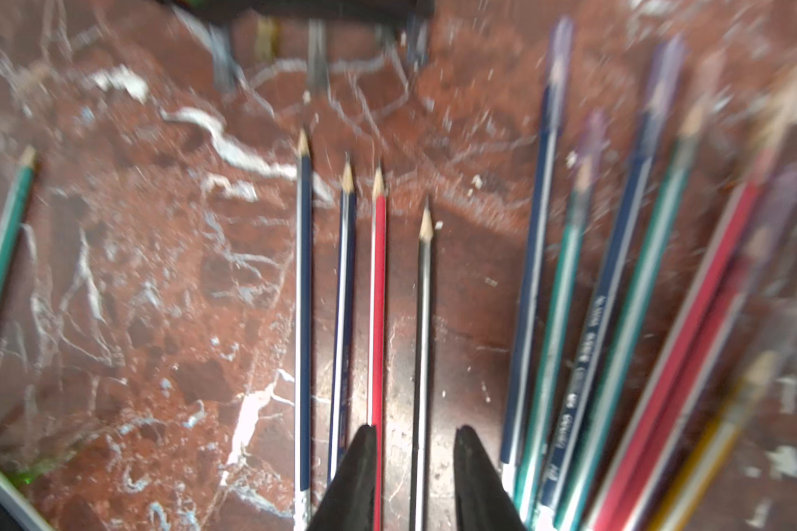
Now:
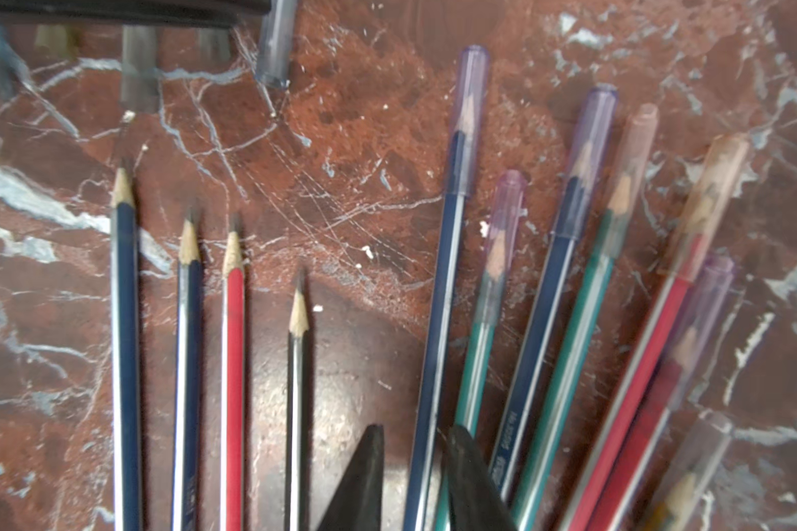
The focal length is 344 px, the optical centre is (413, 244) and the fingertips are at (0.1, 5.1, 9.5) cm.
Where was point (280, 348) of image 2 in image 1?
[411, 254]
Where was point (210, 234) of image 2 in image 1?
[361, 173]
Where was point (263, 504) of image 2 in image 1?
[400, 371]
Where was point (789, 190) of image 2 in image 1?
out of view
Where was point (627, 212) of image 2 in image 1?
[696, 135]
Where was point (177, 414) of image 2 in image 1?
[339, 298]
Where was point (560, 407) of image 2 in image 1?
[641, 294]
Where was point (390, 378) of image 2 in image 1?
[496, 276]
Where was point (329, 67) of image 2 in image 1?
[448, 49]
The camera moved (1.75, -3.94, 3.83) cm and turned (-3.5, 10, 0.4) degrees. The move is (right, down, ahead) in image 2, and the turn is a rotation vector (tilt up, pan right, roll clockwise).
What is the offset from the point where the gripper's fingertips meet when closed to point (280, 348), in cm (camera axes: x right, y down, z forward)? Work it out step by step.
Same point in image 1: (411, 254)
Lens distortion: small
Corrected for the turn = (411, 254) rotated by (3.5, -10, -0.4) degrees = (350, 233)
Shift in y = 233 − 348 = -115 px
Pixels from centre = 233 − 244 = -11 px
Depth = (focal length × move down − pixels from centre × move ahead) / shift = (344 × (-3.94) − (-11) × 3.83) / (-115) = (-1355.36 − (-42.13)) / (-115) = -1313.23 / (-115) = 11.4 cm
Right of the camera ≈ -4.4 cm
Down from the camera ≈ 3.2 cm
From the fingertips = (right, down, depth) − fingertips = (-4.4, 3.2, 11.4) − (0.1, 5.1, 9.5) = (-4.5, -1.9, 1.9) cm
Would the fingertips close on that exact spot? no
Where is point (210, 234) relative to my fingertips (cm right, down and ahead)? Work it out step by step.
Same point in image 1: (361, 173)
Lens distortion: small
Corrected for the turn = (361, 173) rotated by (3.5, -10, -0.4) degrees = (295, 148)
Shift in y = 148 − 234 = -86 px
Pixels from centre = 148 − 244 = -96 px
Depth = (focal length × move down − pixels from centre × move ahead) / shift = (344 × (-3.94) − (-96) × 3.83) / (-86) = (-1355.36 − (-367.68)) / (-86) = -987.68 / (-86) = 11.5 cm
Right of the camera = (x − centre x) × depth / focal length = (210 − 413) × 11.5 / 344 = -6.8 cm
Down from the camera = (y − centre y) × depth / focal length = (234 − 244) × 11.5 / 344 = -0.3 cm
From the fingertips = (right, down, depth) − fingertips = (-6.8, -0.3, 11.5) − (0.1, 5.1, 9.5) = (-6.9, -5.4, 2.0) cm
Would the fingertips close on that exact spot? no
